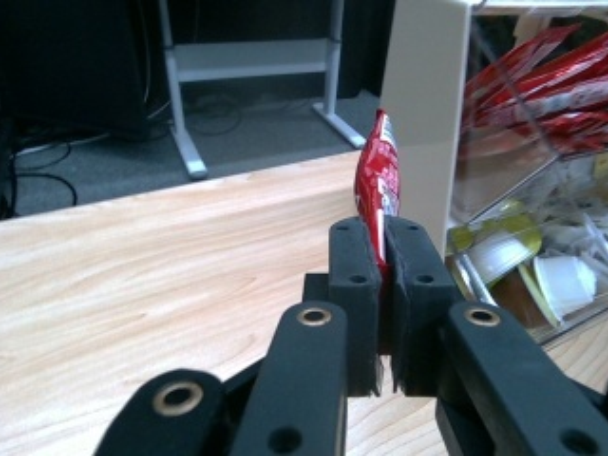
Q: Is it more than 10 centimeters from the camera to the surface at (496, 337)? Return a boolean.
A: false
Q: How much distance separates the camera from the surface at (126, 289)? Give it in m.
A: About 0.374 meters.
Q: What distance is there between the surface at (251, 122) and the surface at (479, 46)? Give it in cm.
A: About 192.1 centimeters apart.
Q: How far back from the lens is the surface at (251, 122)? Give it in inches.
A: Roughly 81.0 inches from the viewpoint.
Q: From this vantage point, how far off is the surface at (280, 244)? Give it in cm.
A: 43.0 centimeters or so.
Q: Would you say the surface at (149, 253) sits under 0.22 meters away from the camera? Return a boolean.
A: false
